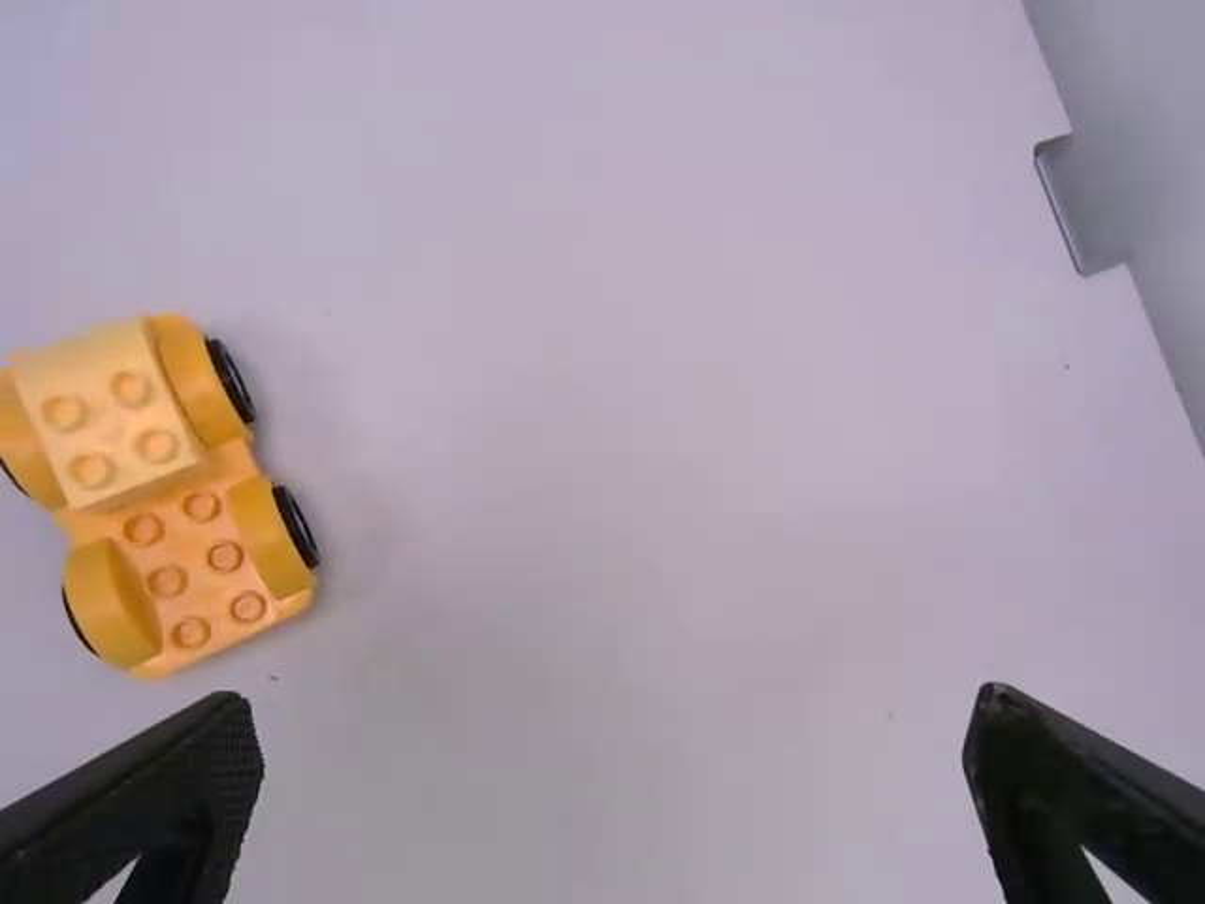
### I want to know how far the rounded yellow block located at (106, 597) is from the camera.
188 millimeters.

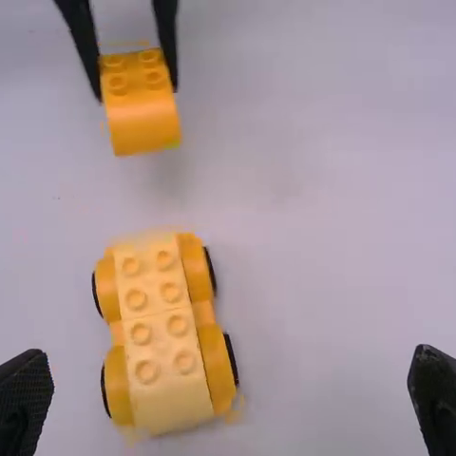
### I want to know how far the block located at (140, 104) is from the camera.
168 millimeters.

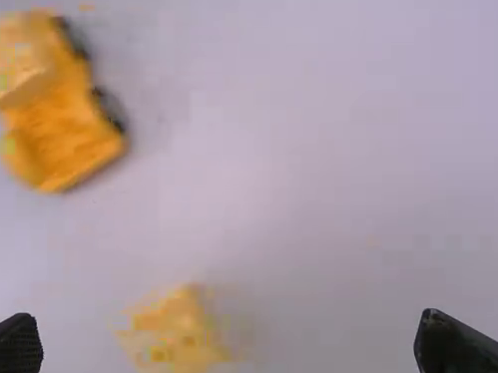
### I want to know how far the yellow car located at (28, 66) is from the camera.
194 millimeters.

